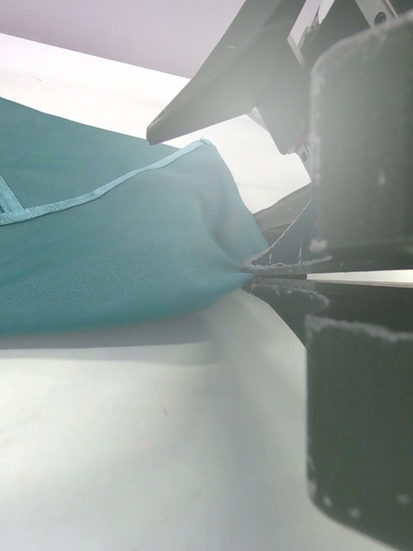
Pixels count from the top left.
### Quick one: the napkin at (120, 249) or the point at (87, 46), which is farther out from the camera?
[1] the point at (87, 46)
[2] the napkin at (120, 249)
1

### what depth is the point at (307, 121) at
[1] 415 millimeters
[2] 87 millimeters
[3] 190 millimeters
3

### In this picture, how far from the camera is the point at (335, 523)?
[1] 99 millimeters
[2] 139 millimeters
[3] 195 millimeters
1

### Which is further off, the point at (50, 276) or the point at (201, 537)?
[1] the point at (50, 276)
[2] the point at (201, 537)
1

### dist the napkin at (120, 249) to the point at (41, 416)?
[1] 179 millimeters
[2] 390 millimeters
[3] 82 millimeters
3

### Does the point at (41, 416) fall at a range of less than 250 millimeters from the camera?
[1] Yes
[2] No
1

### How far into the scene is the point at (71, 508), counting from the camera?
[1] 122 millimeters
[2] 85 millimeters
2

